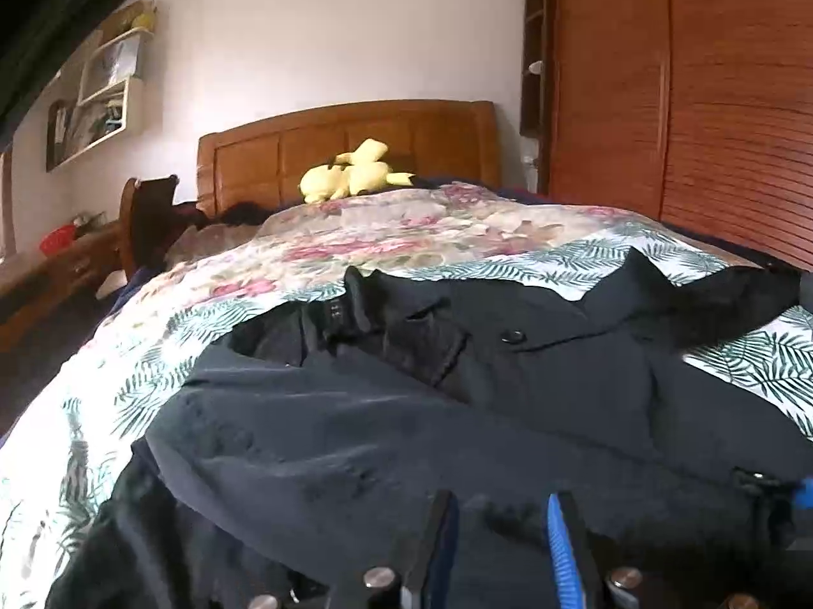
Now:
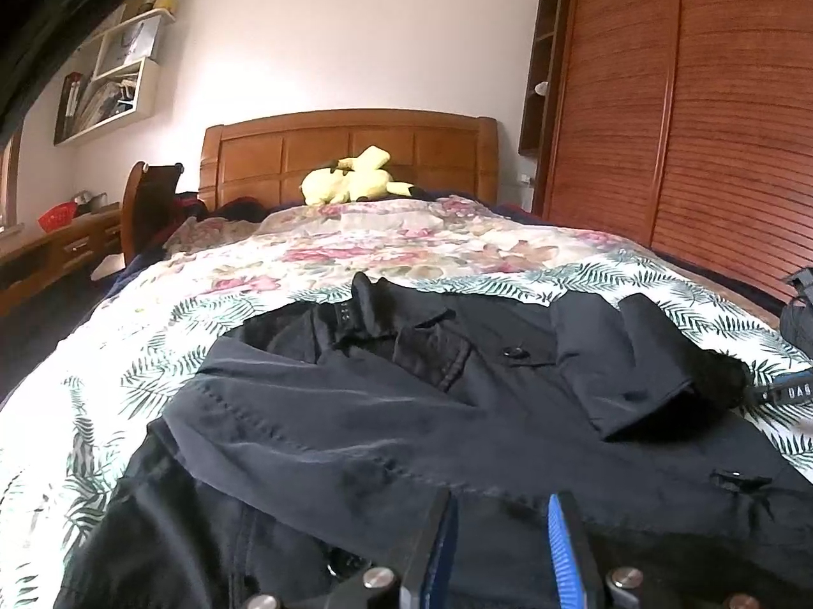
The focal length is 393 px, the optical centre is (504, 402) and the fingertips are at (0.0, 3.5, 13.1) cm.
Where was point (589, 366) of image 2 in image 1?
[593, 349]
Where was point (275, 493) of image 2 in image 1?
[244, 512]
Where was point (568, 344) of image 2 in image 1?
[571, 325]
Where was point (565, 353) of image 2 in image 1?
[568, 336]
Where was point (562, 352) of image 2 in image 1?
[564, 335]
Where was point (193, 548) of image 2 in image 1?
[165, 575]
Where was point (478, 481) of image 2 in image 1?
[464, 491]
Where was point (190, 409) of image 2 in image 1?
[171, 425]
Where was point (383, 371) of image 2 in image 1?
[370, 369]
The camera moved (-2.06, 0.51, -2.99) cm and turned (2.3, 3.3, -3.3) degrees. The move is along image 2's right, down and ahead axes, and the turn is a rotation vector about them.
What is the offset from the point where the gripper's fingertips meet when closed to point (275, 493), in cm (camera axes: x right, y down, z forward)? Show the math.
Same point in image 1: (244, 512)
Lens distortion: too large to triangulate
Estimated depth ~ 18.0 cm
Right of the camera ~ -12.3 cm
Down from the camera ~ 4.9 cm
Offset = (right, down, depth) - fingertips = (-12.3, 4.9, 18.0) - (0.0, 3.5, 13.1) = (-12.3, 1.4, 4.9) cm
If I closed now, would that point be between the fingertips? no
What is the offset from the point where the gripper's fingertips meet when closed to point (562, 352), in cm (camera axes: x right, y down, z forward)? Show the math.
Same point in image 1: (564, 335)
Lens distortion: small
Without the rotation = (564, 335) rotated by (-2.3, -3.3, 3.3) degrees = (544, 354)
Parallax in x = 544 - 562 = -18 px
Pixels from centre = 544 - 504 = 40 px
Depth = (focal length * move right - pixels from centre * move ahead) / parallax = (393 * (-2.06) - 40 * (-2.99)) / (-18) = (-809.58 - (-119.6)) / (-18) = -689.98 / (-18) = 38.3 cm
Right of the camera = (x - centre x) * depth / focal length = (562 - 504) * 38.3 / 393 = 5.7 cm
Down from the camera = (y - centre y) * depth / focal length = (352 - 402) * 38.3 / 393 = -4.9 cm
Offset = (right, down, depth) - fingertips = (5.7, -4.9, 38.3) - (0.0, 3.5, 13.1) = (5.7, -8.4, 25.2) cm
If I closed now, would that point be between the fingertips? no
